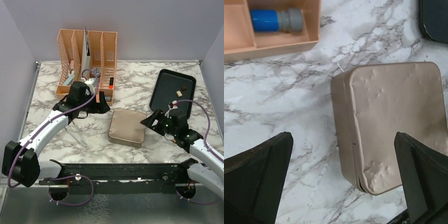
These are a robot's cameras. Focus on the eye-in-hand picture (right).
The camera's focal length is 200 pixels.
1. Depth reading at the blue-capped tube at column 276, row 20?
approximately 26.3 centimetres
2. Find the depth of the tin at column 395, row 120.
approximately 28.6 centimetres
3. Camera-to-point at column 244, row 205 range?
approximately 8.6 centimetres
4. Estimate depth: the point at column 328, row 170.
approximately 32.1 centimetres
5. Which is farther out, the point at column 260, row 198 or the point at column 227, row 106?
the point at column 227, row 106
